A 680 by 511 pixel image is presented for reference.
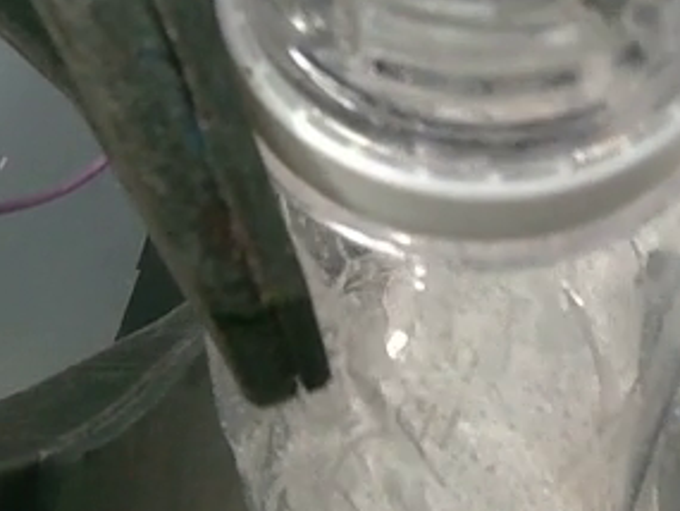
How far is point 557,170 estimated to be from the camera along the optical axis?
0.06m

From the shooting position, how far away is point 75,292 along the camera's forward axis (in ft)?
1.76

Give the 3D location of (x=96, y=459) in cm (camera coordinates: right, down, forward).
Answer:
(-1.8, 1.5, 7.7)

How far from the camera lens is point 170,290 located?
0.51 meters

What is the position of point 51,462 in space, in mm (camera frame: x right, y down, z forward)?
(-21, 15, 74)

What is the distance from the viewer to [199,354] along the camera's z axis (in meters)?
0.10

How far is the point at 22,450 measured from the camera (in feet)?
0.26

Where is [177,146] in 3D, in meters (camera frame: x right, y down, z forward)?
(-0.008, -0.006, 0.048)

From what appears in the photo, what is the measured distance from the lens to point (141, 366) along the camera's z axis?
10.1 cm

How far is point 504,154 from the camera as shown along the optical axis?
0.06 metres

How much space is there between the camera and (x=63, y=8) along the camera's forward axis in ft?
0.15

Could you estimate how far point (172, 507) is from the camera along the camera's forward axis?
9.4 centimetres
